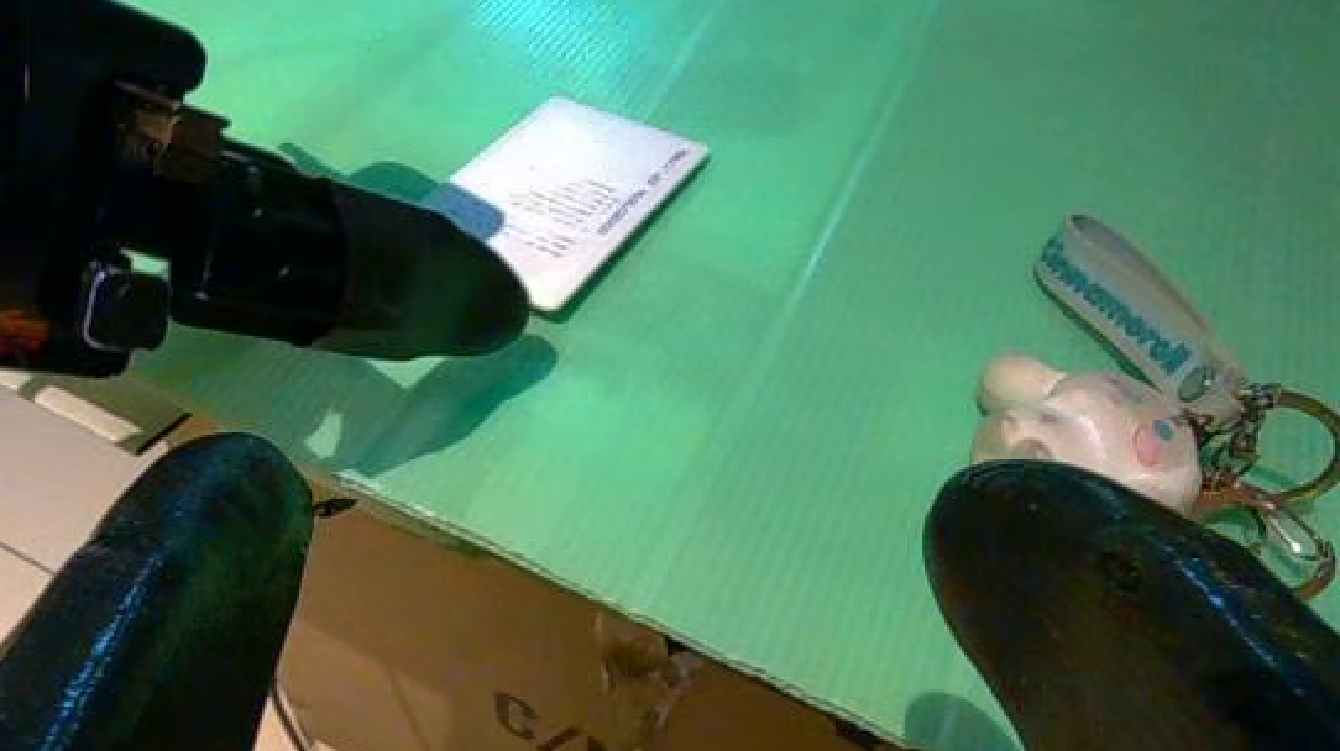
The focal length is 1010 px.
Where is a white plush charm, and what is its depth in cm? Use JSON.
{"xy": [1111, 426], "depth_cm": 17.9}
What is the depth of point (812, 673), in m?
0.182
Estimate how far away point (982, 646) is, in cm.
9.8
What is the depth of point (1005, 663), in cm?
9.5
